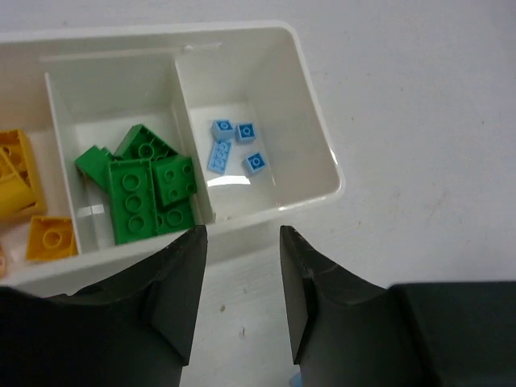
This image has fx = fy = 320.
> If this image were displayed mirrored, would the yellow-orange lego at [51, 242] show up on the right or left half?
[A] right
[B] left
A
> If you walked around to the far side and faced the camera, would the small blue brick at [219, 157] be on your left or right relative to the yellow-orange lego at [51, 242]?
[A] left
[B] right
A
